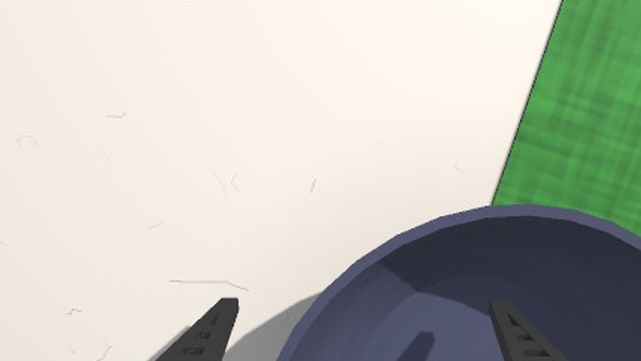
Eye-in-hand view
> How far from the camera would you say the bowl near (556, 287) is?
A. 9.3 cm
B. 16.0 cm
B
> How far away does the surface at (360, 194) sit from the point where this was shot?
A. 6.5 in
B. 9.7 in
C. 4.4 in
A
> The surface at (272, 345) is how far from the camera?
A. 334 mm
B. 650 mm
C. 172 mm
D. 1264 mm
C
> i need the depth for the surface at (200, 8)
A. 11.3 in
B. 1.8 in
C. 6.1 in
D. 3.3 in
C
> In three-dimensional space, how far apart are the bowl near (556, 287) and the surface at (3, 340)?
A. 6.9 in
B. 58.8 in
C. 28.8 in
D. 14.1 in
A
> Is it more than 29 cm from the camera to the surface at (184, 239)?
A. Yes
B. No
B
